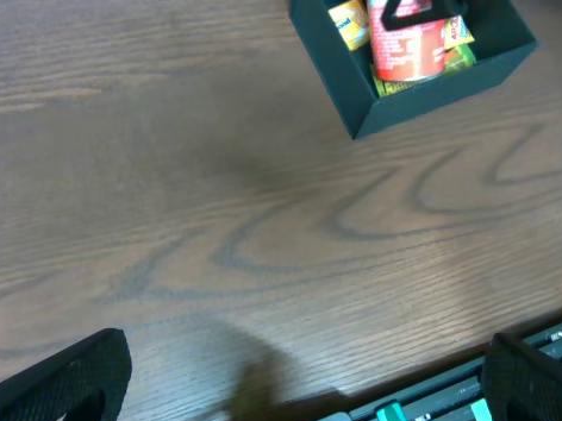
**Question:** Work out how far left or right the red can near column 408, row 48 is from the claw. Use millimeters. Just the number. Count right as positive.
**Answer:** 100

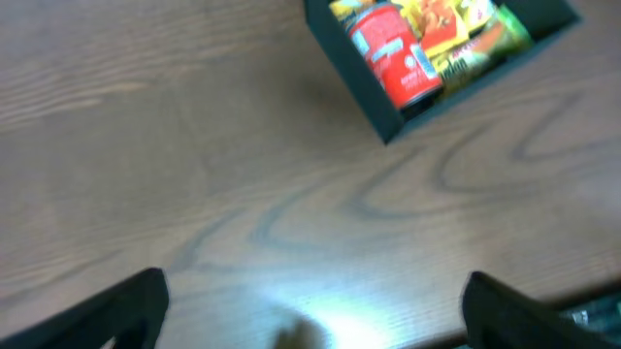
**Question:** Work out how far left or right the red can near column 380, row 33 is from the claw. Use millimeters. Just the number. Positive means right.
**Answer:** 66

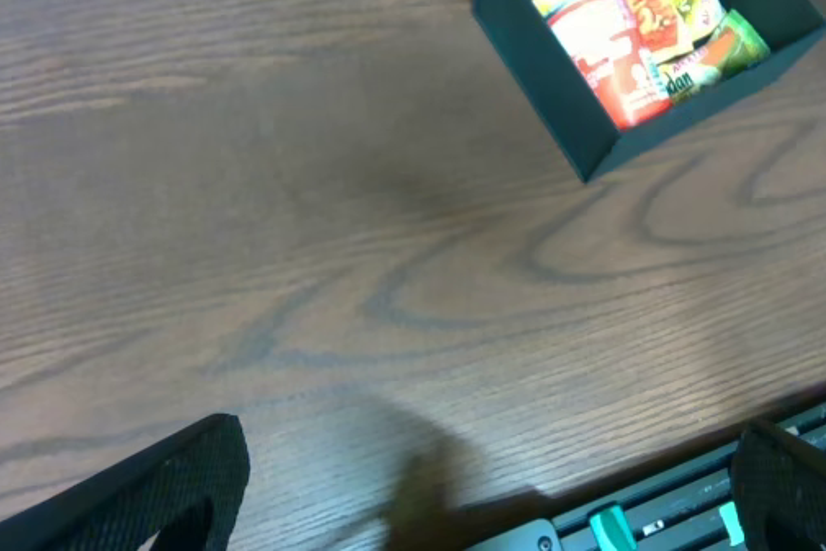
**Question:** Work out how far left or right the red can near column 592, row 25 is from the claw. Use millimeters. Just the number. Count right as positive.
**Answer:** 80

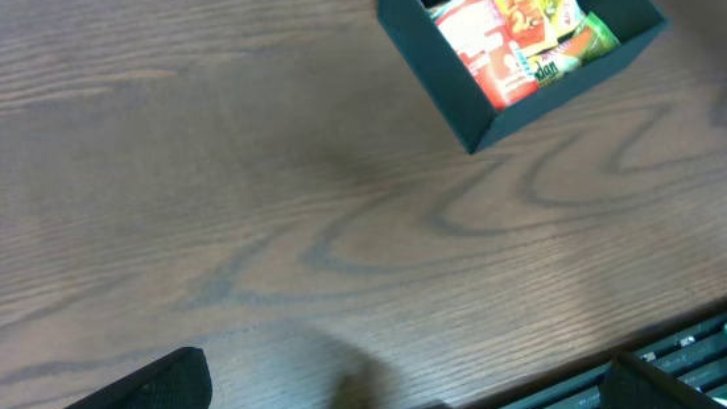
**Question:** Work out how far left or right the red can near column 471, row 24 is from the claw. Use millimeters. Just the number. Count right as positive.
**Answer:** 61

